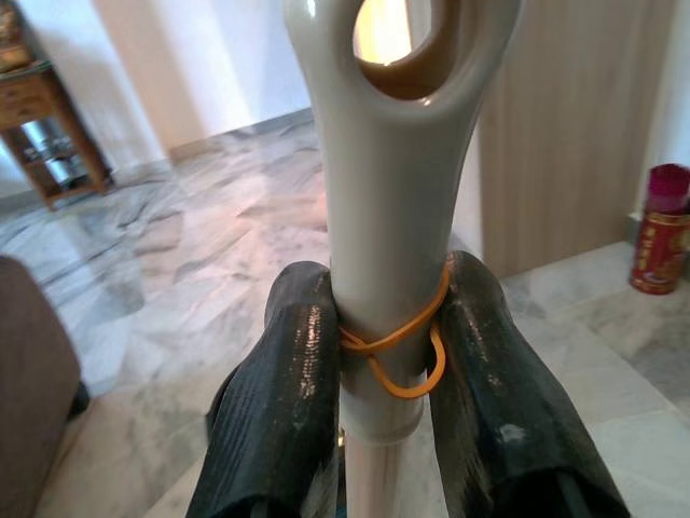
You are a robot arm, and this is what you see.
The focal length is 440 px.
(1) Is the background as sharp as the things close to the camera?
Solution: No, the background looks softer and a bit blurry.
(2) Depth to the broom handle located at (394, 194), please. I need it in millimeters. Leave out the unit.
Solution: 63
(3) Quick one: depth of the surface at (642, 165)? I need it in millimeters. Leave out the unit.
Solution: 1122
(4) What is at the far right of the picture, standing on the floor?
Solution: A red can with a pinkish-purple cap
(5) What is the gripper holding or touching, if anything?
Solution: A pale pole with a hole near its end
